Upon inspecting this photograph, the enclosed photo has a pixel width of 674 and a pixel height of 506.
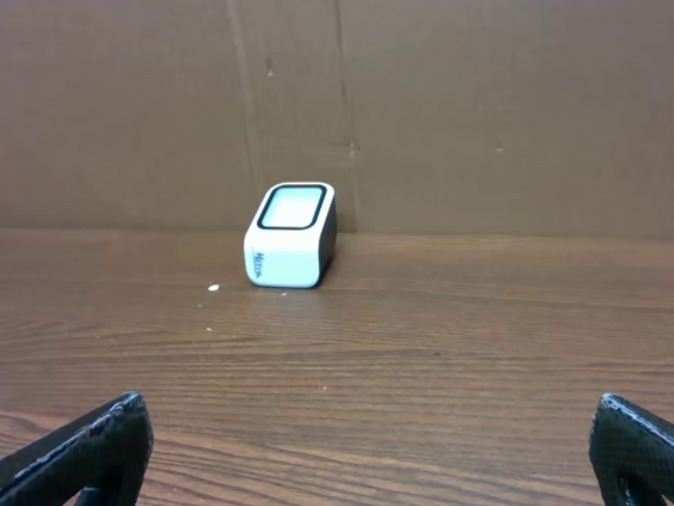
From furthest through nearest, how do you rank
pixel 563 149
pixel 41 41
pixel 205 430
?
pixel 41 41, pixel 563 149, pixel 205 430

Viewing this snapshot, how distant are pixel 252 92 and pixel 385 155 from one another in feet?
0.662

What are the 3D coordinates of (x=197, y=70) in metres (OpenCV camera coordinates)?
(-0.191, -0.250, 0.637)

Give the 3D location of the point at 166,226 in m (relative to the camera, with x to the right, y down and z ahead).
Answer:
(-0.276, -0.042, 0.761)

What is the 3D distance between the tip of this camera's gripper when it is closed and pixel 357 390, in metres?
0.287

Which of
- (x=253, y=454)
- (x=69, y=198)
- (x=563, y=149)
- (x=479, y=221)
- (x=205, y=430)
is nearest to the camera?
(x=253, y=454)

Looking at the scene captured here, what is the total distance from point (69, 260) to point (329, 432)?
526mm

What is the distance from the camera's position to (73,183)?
2.545 feet

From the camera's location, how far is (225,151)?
67.5 centimetres

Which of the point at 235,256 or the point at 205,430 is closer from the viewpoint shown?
the point at 205,430

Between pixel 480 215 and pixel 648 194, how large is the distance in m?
0.206

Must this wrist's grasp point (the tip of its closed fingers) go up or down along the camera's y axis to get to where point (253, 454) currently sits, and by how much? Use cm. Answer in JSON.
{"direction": "down", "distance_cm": 10.7}

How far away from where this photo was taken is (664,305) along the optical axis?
0.427 meters

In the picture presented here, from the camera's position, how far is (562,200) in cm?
57.2

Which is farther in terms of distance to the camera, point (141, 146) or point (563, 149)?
point (141, 146)

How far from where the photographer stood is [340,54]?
1.888 feet

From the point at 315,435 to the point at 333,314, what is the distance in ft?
0.522

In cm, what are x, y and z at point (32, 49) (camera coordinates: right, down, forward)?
(-44.5, -29.8, 69.4)

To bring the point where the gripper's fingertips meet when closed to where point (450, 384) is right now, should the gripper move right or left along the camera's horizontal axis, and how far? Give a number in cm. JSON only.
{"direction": "right", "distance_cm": 8.6}

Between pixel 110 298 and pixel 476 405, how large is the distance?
0.438 m

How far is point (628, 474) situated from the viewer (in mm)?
79

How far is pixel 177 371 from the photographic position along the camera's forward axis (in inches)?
16.47

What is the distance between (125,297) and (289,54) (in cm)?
36.5

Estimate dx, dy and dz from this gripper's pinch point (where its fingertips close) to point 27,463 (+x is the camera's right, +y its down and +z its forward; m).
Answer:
(-0.050, -0.005, -0.027)

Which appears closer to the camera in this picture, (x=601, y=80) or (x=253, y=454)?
(x=253, y=454)

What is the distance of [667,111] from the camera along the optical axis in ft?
1.636

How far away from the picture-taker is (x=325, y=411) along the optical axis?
354 millimetres
